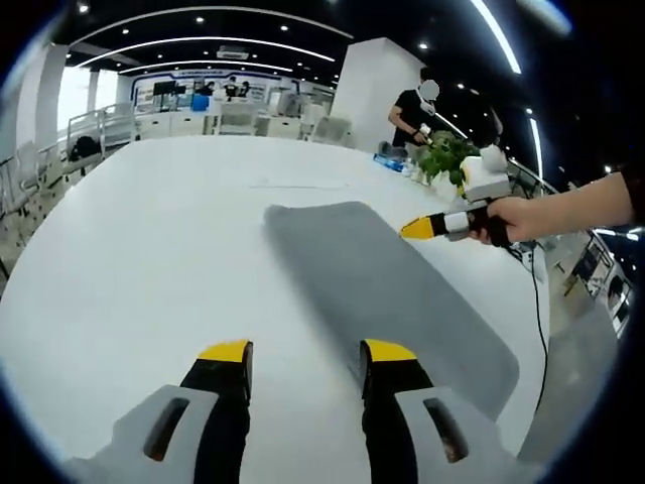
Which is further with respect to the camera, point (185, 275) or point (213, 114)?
point (213, 114)

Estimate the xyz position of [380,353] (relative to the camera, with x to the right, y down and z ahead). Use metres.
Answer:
(0.031, 0.052, 0.090)

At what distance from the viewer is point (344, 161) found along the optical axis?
29.51 inches

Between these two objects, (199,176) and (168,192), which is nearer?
(168,192)

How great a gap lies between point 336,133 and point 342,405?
306.6cm

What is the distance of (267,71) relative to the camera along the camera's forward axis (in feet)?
14.541

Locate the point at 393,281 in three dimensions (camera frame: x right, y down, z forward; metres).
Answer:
(0.094, 0.044, 0.246)

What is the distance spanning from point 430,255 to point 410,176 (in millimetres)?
655

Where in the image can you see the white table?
(131,263)

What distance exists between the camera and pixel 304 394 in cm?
12.3

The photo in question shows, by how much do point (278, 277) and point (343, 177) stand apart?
427 millimetres

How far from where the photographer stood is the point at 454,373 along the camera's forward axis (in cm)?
14.9

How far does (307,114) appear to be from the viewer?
302.9 centimetres

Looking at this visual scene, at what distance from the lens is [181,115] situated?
71.91 inches

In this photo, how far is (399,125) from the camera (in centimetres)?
140.5

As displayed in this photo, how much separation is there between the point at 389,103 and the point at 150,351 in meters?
3.598

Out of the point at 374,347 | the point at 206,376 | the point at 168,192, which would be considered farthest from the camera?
the point at 168,192

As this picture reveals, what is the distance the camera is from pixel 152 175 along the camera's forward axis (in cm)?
33.9
